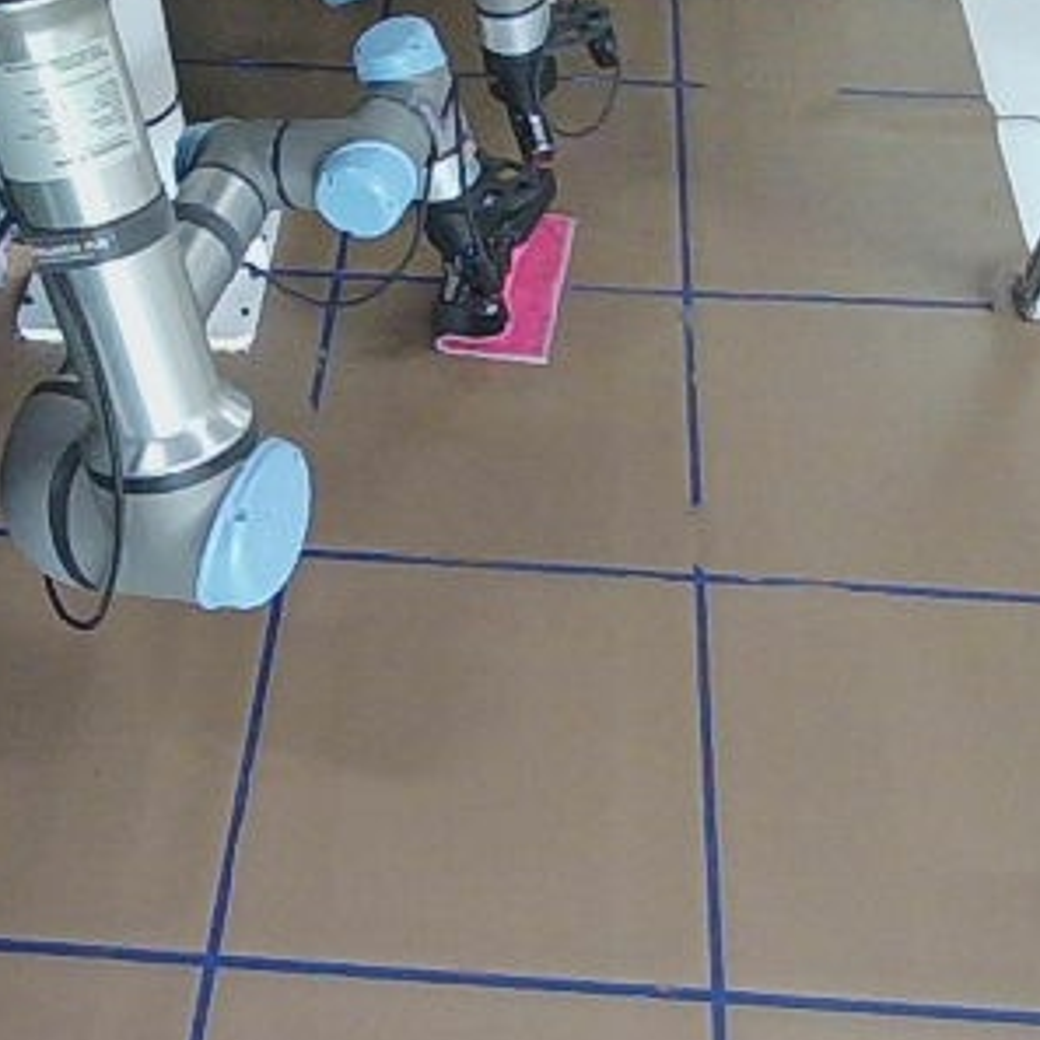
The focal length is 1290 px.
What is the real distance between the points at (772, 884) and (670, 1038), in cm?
15.8
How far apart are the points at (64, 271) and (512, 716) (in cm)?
57.9
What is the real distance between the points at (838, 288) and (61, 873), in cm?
104.9
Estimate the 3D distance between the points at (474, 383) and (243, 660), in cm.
41.6
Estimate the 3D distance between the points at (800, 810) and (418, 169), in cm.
62.9
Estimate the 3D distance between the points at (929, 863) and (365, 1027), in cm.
48.3
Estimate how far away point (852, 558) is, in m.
1.26
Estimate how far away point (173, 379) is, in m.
0.79
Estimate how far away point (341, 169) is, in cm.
105.3
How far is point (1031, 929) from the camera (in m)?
1.04
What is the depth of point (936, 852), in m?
1.08
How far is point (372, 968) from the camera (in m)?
1.02
